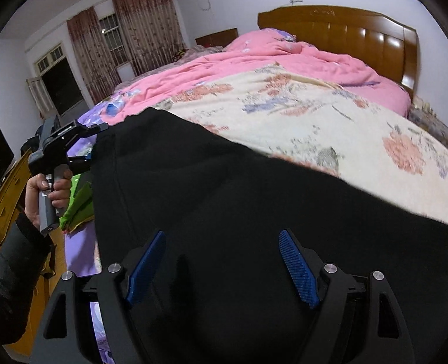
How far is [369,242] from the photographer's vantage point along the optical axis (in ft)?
0.355

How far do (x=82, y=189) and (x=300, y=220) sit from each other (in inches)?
16.70

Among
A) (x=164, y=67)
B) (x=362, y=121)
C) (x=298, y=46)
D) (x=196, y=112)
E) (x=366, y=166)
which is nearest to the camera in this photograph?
(x=366, y=166)

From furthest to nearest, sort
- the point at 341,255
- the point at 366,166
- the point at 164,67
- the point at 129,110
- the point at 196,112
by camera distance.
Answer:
the point at 164,67 > the point at 129,110 > the point at 196,112 > the point at 366,166 > the point at 341,255

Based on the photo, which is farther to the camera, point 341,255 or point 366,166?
point 366,166

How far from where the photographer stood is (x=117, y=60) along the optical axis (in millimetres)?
2644

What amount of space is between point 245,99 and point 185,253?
348 millimetres

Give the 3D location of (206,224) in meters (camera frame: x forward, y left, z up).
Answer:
(0.159, 0.015, -0.038)

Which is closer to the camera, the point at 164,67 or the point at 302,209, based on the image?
the point at 302,209

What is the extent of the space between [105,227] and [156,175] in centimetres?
9.1

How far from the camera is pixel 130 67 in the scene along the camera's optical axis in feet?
9.515

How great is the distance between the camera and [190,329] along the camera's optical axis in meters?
0.096

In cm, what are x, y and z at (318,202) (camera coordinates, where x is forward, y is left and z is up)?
(14.9, -8.7, -1.8)

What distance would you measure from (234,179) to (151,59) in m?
4.206

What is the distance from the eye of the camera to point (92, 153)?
27.2 centimetres

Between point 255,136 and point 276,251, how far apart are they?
174mm

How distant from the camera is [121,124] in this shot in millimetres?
313

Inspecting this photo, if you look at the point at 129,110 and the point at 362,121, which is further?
the point at 129,110

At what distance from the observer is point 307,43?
1.017 meters

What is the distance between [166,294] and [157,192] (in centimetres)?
11.4

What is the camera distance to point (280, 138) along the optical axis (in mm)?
240

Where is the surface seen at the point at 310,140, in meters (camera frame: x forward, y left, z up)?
(0.225, -0.119, 0.058)

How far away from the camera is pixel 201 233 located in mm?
154
